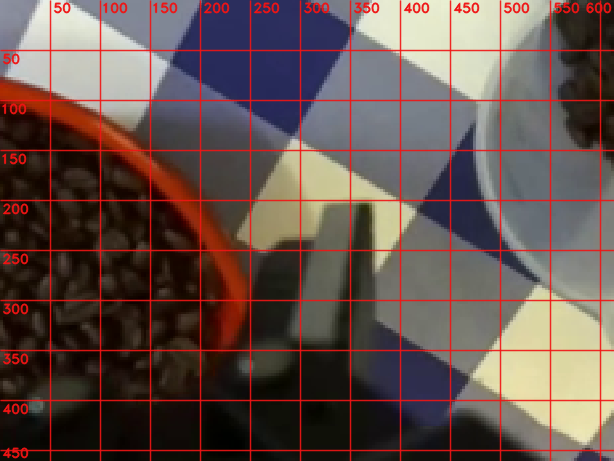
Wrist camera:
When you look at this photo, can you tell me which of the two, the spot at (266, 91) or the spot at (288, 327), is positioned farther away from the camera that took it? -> The spot at (266, 91).
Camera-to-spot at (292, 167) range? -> 36.6 cm.
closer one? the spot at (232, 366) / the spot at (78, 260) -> The spot at (232, 366).
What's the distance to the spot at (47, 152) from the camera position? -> 36.3 cm.
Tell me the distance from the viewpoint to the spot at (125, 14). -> 35.9 cm.
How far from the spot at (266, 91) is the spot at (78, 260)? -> 8.1 cm.
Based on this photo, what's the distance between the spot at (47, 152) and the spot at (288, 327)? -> 25.0 cm.
